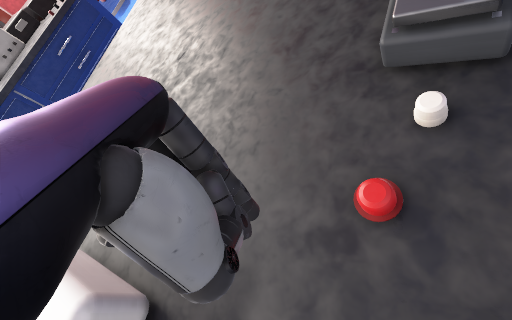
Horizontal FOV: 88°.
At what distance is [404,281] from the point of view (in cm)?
34.3

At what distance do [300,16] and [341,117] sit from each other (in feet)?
1.14

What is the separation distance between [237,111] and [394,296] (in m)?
0.48

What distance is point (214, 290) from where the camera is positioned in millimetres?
153

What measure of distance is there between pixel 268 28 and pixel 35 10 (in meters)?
3.21

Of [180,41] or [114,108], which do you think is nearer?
[114,108]

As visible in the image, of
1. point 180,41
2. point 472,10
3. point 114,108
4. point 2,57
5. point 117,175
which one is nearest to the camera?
point 117,175

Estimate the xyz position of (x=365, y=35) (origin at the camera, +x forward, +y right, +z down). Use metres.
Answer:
(0.546, 0.227, -0.258)

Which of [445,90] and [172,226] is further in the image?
[445,90]

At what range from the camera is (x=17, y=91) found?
2.41 meters

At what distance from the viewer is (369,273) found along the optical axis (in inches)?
14.40

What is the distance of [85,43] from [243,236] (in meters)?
3.42

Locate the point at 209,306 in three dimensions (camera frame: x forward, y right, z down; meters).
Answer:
(0.465, -0.082, 0.258)

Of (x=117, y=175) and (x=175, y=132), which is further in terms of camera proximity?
(x=175, y=132)

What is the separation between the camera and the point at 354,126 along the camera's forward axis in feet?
1.55

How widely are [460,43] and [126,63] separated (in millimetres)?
1163

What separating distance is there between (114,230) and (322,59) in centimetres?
56.4

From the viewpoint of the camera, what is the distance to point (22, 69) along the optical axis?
2.39m

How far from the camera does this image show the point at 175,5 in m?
1.14

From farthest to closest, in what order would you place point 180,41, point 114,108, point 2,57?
point 2,57, point 180,41, point 114,108

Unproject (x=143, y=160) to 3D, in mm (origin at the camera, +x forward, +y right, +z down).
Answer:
(124, -53, 0)

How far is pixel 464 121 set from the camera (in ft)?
1.27

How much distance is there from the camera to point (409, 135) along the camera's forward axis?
0.42 metres
